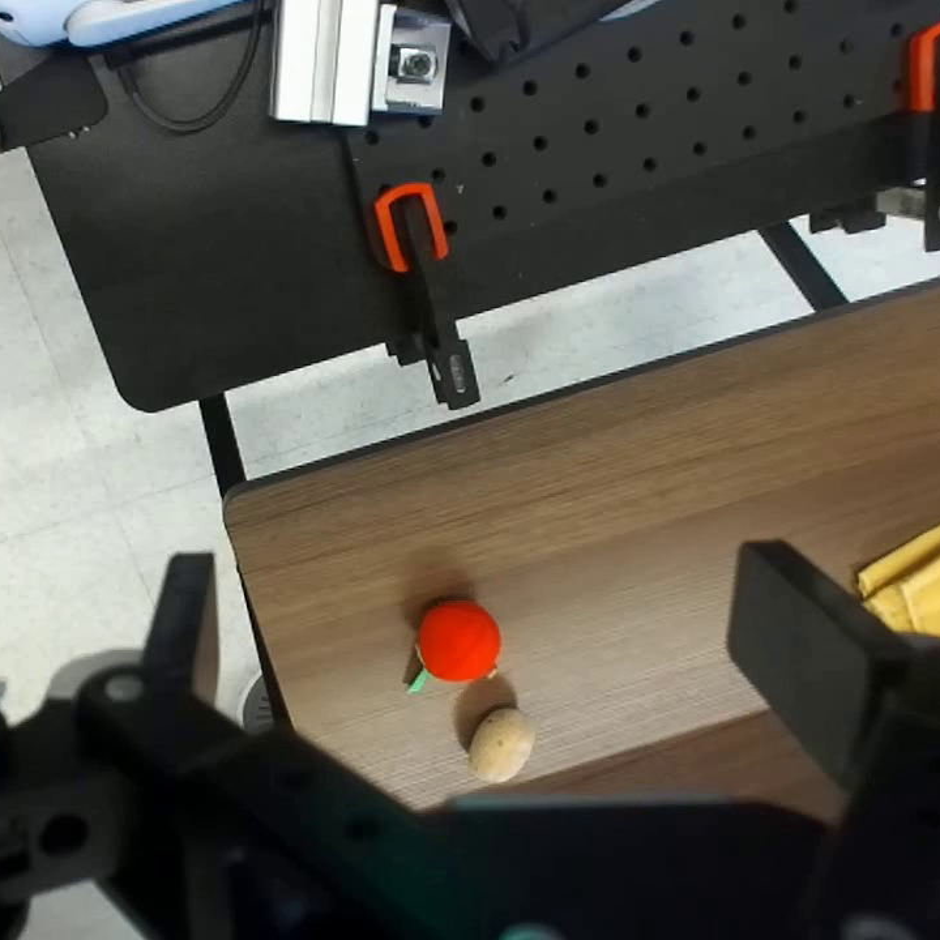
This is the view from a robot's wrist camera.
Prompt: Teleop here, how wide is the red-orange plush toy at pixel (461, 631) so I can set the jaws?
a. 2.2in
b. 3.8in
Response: a.

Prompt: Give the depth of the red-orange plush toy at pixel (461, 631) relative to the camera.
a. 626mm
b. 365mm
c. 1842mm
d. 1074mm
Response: a.

